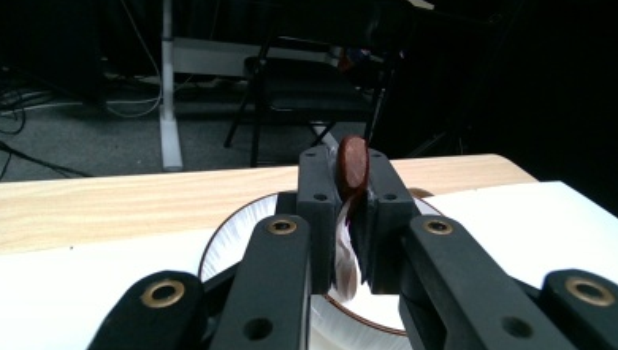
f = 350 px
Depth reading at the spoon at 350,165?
about 9.7 centimeters
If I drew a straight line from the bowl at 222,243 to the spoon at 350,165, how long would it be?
about 15.9 centimeters
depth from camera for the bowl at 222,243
about 23.1 centimeters
